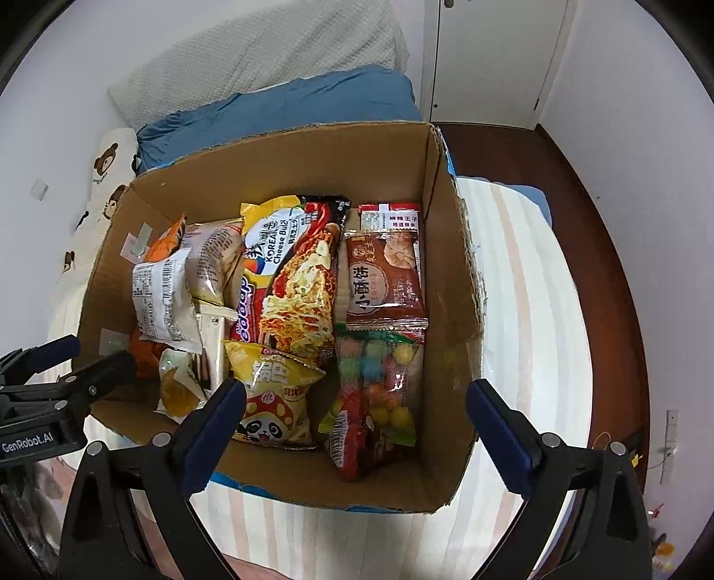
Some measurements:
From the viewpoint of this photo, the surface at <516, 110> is 47.6 inches away.
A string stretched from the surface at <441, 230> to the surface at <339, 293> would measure 3.5 inches.
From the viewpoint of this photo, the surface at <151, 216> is 9.8 inches away.
